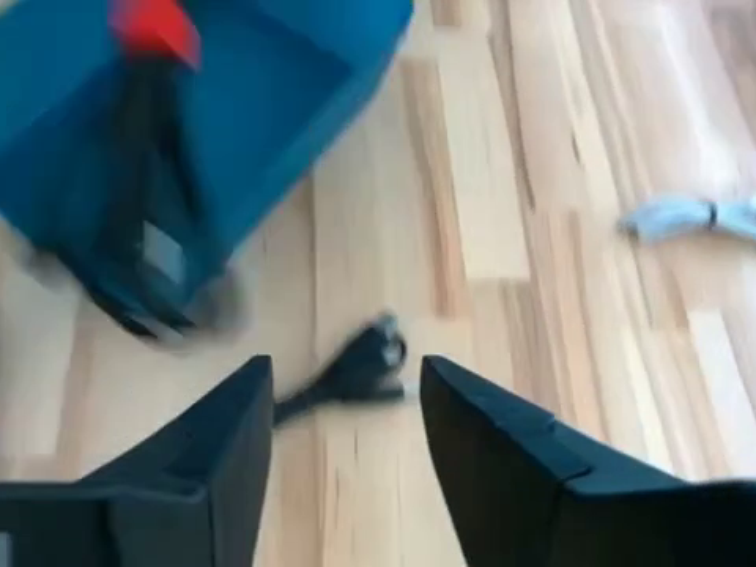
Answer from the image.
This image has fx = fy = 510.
* **gap fingertips the blue bin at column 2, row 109 (mm):** 315
